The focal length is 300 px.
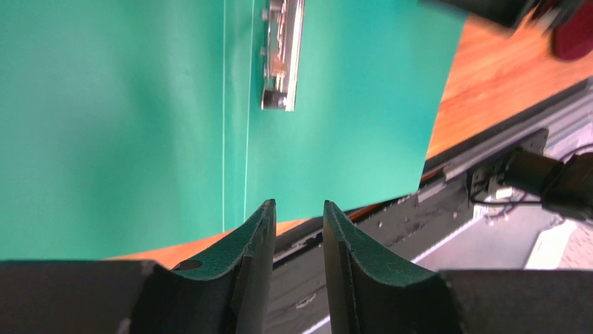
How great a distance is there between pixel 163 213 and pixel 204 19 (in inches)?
5.79

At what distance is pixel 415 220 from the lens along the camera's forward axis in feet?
1.347

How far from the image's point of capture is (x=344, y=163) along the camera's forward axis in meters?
0.313

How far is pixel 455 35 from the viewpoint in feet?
1.058

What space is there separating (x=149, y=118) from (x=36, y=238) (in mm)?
109

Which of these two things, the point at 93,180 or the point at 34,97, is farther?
the point at 93,180

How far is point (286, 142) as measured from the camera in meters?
0.268

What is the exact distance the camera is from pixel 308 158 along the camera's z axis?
0.942 feet

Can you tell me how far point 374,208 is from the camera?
373 millimetres

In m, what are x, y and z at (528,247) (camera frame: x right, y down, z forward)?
(0.521, 0.176, 0.680)

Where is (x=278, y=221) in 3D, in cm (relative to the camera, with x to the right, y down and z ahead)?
(-2.2, 5.1, 29.8)

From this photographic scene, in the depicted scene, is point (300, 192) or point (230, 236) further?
point (300, 192)

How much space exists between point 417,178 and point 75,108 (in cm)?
35.5

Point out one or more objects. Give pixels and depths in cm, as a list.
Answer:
- folder (139,104): 20.1 cm
- clip (282,55): 23.0 cm

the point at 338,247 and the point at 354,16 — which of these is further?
the point at 354,16

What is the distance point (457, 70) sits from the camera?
1.139 feet

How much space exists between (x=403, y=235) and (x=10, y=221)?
1.299 ft

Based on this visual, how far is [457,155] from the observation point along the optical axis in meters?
0.417
